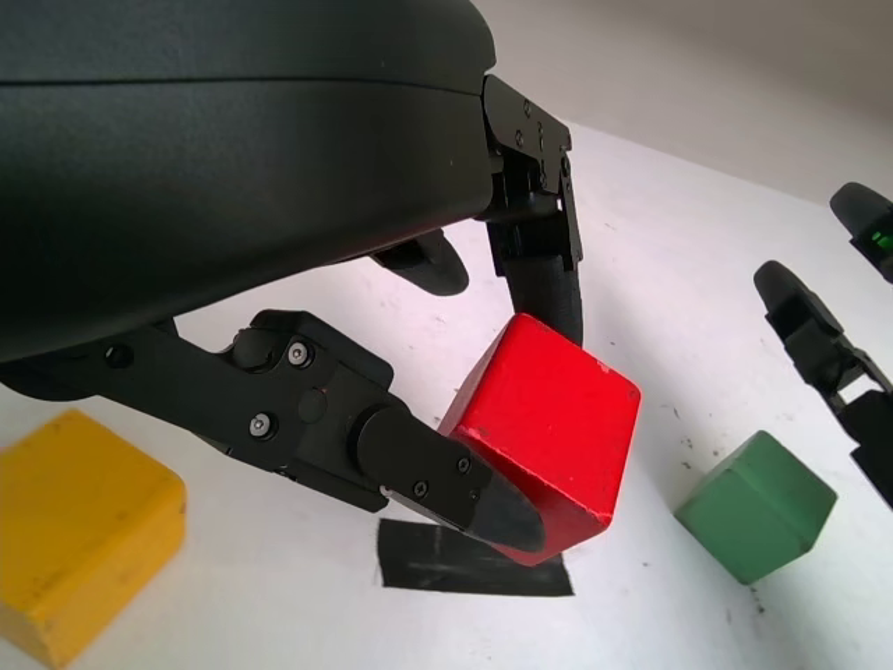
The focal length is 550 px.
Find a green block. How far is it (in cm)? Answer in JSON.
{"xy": [758, 512], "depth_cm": 24.8}
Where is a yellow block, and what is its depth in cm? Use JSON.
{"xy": [91, 508], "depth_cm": 14.5}
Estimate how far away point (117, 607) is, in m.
0.17
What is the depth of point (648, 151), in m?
0.64
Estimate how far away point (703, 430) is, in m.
0.33
